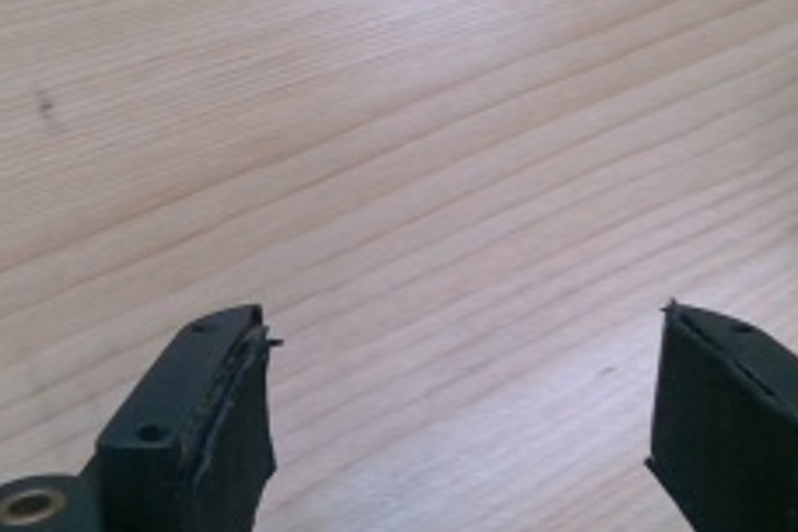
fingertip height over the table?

The tips are 1.5 inches up.

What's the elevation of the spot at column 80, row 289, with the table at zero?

It's 0.0 inches up.

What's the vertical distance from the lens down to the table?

The camera is at 5.6 inches.

